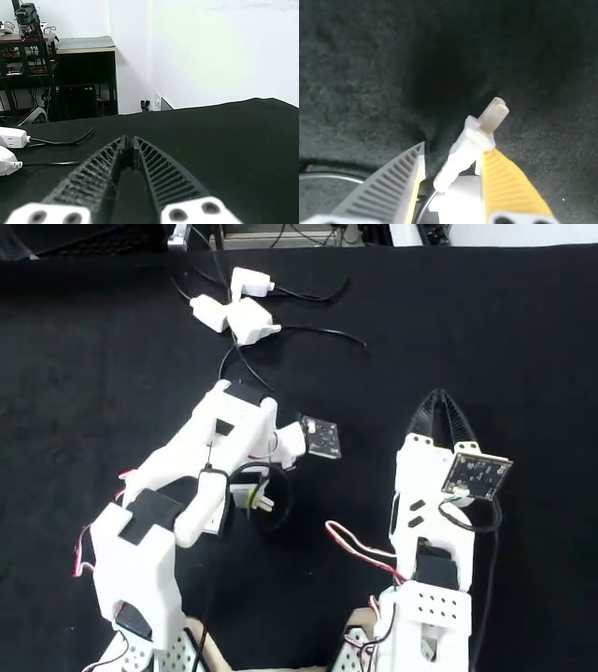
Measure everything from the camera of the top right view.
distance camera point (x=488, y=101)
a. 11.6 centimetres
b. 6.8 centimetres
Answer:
a. 11.6 centimetres
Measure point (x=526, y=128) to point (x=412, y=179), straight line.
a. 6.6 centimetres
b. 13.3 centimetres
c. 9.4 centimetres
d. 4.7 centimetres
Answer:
a. 6.6 centimetres
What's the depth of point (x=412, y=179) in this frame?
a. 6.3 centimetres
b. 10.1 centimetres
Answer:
b. 10.1 centimetres
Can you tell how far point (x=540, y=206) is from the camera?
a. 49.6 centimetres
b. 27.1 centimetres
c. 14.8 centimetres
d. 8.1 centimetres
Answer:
d. 8.1 centimetres
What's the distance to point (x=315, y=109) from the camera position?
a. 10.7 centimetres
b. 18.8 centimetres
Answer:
a. 10.7 centimetres
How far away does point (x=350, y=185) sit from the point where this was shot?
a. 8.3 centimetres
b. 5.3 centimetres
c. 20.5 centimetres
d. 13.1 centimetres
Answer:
d. 13.1 centimetres
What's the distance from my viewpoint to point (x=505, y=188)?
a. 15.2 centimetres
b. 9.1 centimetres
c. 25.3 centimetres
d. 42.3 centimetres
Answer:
b. 9.1 centimetres
